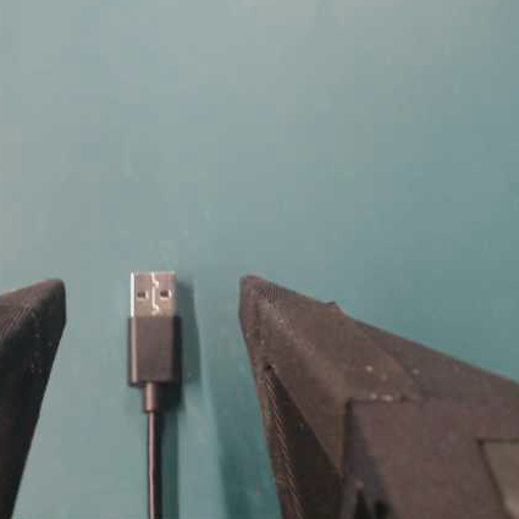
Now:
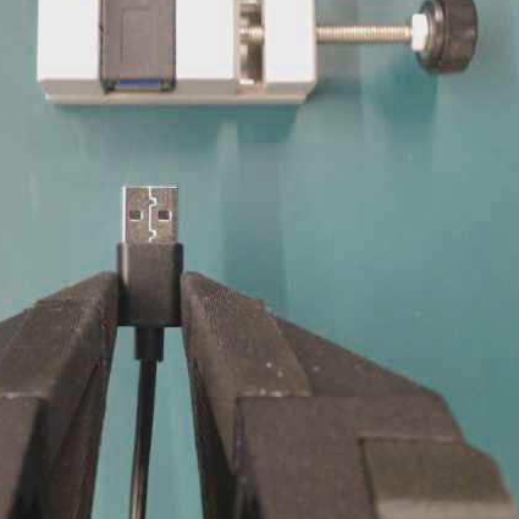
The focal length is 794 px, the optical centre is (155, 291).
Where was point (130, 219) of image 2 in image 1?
moved
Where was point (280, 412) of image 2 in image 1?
on the gripper
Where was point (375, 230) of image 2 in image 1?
out of view
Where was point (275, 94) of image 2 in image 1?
out of view
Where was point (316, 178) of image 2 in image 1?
out of view
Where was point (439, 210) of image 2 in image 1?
out of view
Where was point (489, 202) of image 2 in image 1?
out of view
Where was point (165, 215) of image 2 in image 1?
moved
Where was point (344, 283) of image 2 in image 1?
out of view
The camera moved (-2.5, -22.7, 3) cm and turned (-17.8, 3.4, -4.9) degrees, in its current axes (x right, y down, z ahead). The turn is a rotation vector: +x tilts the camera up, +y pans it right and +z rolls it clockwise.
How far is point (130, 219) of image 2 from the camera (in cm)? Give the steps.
Match in image 1: it moved, so can't triangulate
Depth ~ 16.6 cm
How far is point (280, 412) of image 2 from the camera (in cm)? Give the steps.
Match in image 1: it moves with the camera, so can't triangulate
Depth ~ 8.3 cm
